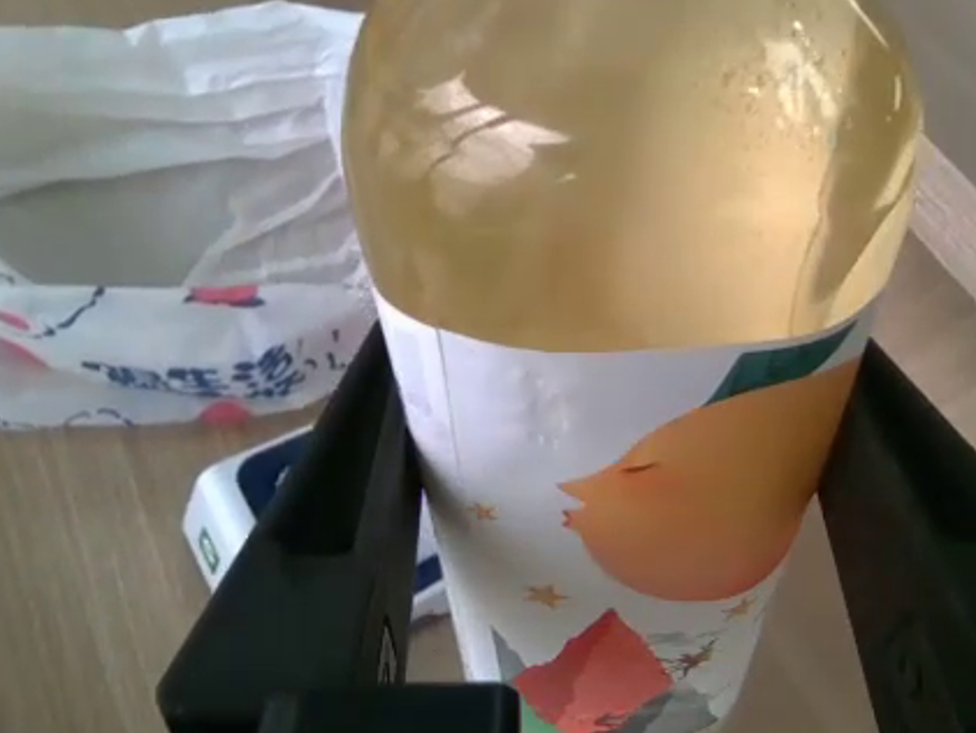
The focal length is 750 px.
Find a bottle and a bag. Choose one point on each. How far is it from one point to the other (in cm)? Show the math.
Bottle: at (634, 107), depth ≈ 7.0 cm
Bag: at (130, 295), depth ≈ 30.3 cm
Difference in the image plane ≈ 17.5 cm
Depth difference = 30.3 - 7.0 = 23.3 cm
Distance = sqrt(difference in the image plane^2 + depth difference^2) = sqrt(17.5^2 + 23.3^2) = 29.1 cm
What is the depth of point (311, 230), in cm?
47.9
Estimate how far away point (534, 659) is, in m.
0.12
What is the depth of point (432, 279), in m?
0.08
